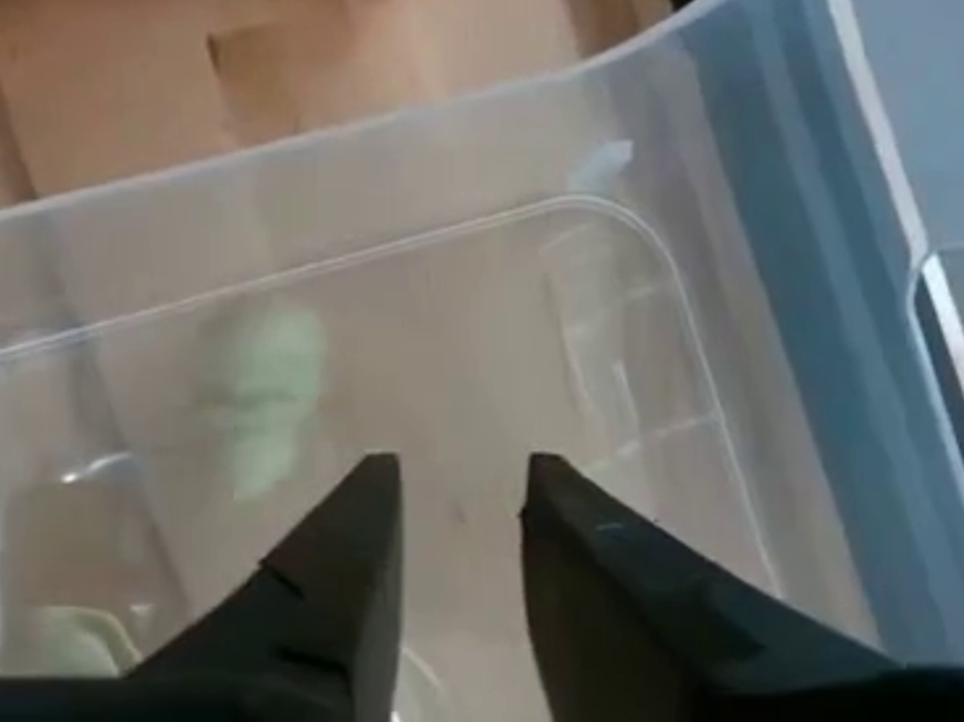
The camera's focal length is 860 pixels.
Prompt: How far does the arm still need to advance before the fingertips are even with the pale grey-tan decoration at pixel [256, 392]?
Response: 2.1in or so.

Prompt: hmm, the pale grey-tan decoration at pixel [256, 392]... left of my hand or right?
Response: Left!

